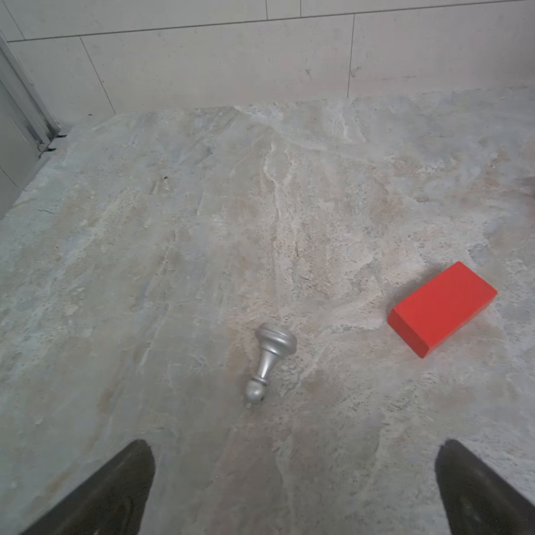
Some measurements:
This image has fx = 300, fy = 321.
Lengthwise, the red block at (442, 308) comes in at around 6.0cm.
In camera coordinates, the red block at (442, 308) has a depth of 17.0cm.
